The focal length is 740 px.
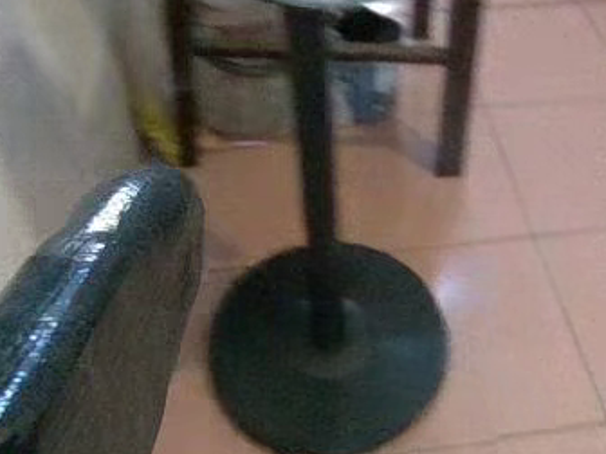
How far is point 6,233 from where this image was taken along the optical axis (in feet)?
1.896

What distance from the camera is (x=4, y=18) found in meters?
0.593

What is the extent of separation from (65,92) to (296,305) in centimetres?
36.9

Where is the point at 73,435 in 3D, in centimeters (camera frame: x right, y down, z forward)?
(-2.0, 1.8, 6.8)

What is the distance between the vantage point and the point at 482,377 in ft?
2.902

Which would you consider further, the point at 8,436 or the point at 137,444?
the point at 137,444

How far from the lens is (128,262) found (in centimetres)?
7.8

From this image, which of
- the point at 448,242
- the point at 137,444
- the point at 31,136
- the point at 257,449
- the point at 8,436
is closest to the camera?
the point at 8,436

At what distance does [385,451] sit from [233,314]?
242mm

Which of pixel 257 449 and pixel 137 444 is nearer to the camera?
pixel 137 444

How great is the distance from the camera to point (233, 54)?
3.136 ft

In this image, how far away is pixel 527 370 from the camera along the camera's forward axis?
0.888 metres

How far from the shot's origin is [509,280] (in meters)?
0.960

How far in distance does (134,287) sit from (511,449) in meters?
0.839

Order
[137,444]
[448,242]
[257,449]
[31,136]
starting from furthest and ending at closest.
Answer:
1. [448,242]
2. [257,449]
3. [31,136]
4. [137,444]

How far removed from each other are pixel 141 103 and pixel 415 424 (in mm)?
576

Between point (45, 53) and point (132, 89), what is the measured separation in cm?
34.9

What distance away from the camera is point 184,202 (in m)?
0.095

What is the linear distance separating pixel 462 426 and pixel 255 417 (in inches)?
9.33

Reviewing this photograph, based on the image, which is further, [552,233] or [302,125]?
[552,233]

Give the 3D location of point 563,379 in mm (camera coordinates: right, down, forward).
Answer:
(317, 185, 881)

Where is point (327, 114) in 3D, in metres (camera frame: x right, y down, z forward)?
(0.022, -0.100, 0.651)

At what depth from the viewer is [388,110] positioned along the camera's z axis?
1144 mm
